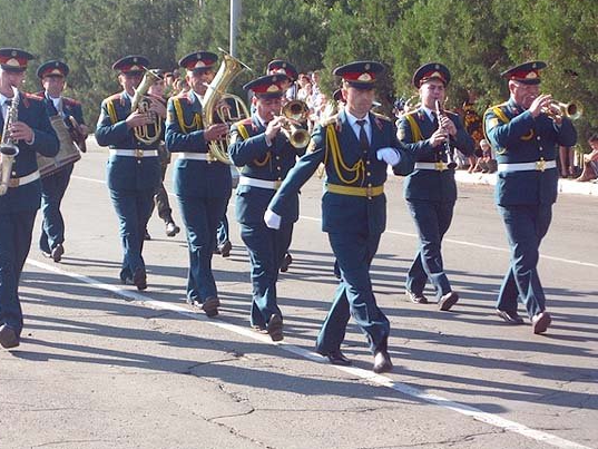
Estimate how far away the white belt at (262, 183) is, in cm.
987.9
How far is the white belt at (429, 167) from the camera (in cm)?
1114.1
